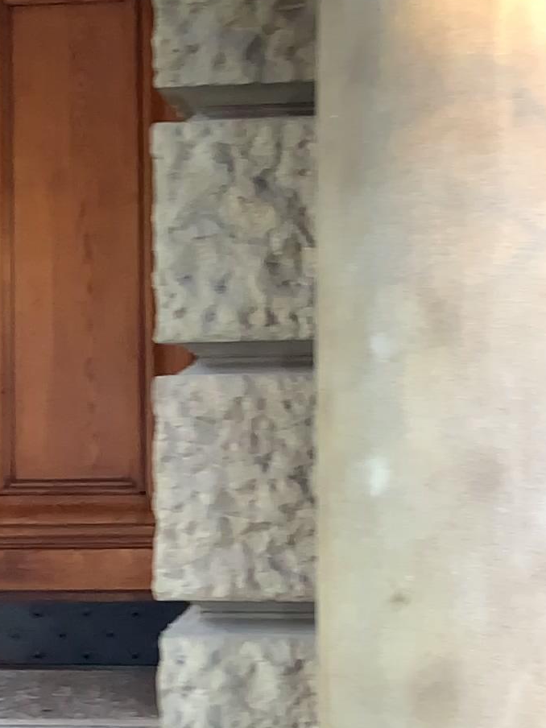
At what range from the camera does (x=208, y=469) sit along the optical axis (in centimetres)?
252

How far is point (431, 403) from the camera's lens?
1.83 m

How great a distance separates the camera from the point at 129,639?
13.7ft

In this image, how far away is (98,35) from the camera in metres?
4.27

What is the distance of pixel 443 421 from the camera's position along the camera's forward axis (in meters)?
1.83

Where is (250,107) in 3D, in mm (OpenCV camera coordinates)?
(-46, -513, 2545)

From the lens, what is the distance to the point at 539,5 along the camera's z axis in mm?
1901

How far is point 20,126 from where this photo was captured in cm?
431

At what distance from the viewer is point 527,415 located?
6.06 feet

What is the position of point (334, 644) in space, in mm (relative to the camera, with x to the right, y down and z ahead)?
(90, 411, 1893)

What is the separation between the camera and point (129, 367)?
4.23 m
